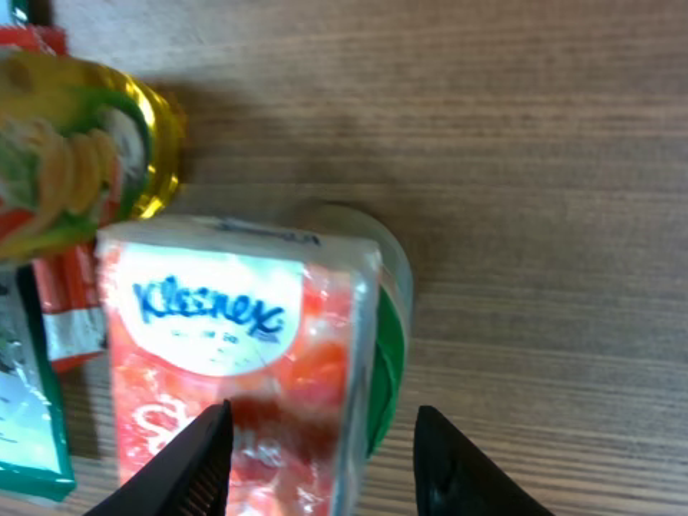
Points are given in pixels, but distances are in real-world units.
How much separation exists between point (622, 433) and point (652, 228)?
86 millimetres

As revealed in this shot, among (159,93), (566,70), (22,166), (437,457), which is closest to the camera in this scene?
(437,457)

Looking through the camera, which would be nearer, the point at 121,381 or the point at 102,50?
the point at 121,381

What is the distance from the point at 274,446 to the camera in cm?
9.5

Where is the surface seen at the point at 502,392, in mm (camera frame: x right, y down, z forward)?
(66, 56, 199)

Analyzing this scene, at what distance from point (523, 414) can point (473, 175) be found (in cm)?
10.4

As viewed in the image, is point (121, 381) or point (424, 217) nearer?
point (121, 381)

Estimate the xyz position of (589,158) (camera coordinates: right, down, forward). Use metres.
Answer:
(0.087, -0.035, 0.168)

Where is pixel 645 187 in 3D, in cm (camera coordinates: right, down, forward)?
(10.6, -2.5, 16.8)

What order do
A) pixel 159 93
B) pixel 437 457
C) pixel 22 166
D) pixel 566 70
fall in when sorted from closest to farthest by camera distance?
pixel 437 457
pixel 22 166
pixel 566 70
pixel 159 93

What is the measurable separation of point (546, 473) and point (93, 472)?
0.240 meters

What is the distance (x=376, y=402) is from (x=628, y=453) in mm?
142

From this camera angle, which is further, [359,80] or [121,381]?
[359,80]

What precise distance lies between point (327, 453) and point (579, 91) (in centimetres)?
14.6

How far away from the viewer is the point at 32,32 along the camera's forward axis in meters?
0.183

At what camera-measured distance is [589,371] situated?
0.190 meters

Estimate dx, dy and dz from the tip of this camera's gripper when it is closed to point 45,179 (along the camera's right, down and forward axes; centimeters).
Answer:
(-8.0, -5.7, 3.2)

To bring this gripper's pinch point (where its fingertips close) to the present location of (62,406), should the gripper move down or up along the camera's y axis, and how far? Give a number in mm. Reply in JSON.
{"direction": "down", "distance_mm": 44}

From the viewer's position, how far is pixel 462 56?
0.547 ft

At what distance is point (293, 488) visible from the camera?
0.098 metres

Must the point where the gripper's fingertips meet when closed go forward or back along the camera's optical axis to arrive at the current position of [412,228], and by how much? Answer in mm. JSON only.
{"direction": "forward", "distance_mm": 92}

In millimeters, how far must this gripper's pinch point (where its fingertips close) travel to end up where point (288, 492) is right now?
17

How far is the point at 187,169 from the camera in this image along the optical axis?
197mm

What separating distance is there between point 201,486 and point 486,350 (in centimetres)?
14.7

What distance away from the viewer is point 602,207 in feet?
0.564

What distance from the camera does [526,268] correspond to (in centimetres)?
18.3

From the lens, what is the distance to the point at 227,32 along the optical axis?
0.179 m
